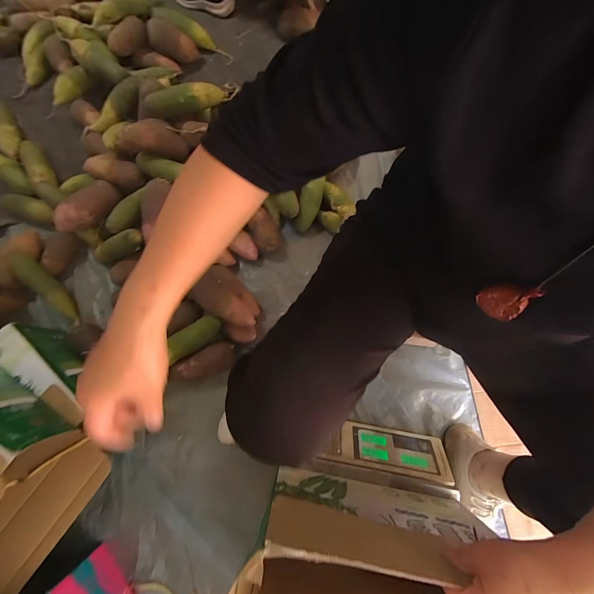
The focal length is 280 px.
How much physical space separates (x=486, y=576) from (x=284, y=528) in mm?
210

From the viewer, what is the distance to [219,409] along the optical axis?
695 mm

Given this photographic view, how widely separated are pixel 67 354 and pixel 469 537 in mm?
820

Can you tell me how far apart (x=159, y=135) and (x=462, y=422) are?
3.302ft

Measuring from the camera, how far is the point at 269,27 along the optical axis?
973 millimetres

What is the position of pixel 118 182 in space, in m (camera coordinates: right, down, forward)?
(-0.480, -0.306, 0.739)

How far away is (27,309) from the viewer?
2.380 ft

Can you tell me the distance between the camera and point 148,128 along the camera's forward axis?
2.180 ft

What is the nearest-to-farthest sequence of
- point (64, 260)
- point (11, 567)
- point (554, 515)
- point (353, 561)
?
1. point (353, 561)
2. point (554, 515)
3. point (11, 567)
4. point (64, 260)

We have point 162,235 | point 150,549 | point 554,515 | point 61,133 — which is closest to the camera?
point 162,235

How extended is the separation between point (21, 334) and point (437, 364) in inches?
37.23

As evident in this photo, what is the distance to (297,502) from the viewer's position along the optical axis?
0.377 m

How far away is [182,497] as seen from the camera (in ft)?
2.019

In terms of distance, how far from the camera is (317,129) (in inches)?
7.77

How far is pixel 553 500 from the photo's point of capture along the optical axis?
0.395 metres

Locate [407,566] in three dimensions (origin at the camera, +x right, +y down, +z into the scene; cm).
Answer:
(11.9, 29.0, 29.6)

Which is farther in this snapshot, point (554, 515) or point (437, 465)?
point (437, 465)

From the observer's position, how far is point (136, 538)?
0.618 meters

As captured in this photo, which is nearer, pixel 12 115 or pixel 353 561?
pixel 353 561

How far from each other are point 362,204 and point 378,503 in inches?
19.07

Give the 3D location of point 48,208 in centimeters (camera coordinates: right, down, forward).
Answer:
(-67.5, -24.2, 75.0)

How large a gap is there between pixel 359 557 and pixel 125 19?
52.10 inches
